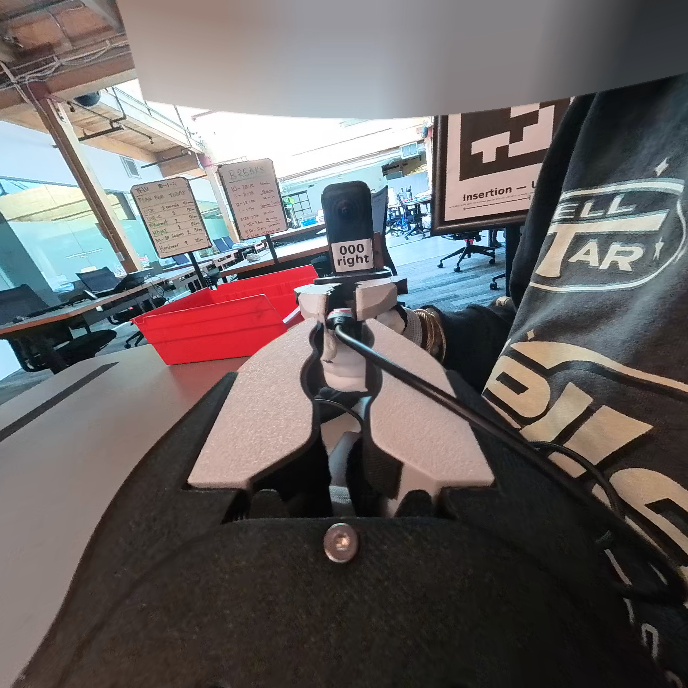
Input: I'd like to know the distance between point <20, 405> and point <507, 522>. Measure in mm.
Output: It's about 830 millimeters.
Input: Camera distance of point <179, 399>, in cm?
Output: It's roughly 41.4 centimeters from the lens.
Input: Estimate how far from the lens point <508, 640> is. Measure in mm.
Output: That's 39 millimeters.
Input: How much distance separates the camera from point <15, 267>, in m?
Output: Point <15, 267> sits about 4.169 meters away.
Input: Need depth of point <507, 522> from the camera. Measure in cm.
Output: That's 5.6 centimeters.
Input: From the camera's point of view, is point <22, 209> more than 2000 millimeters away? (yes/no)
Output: yes
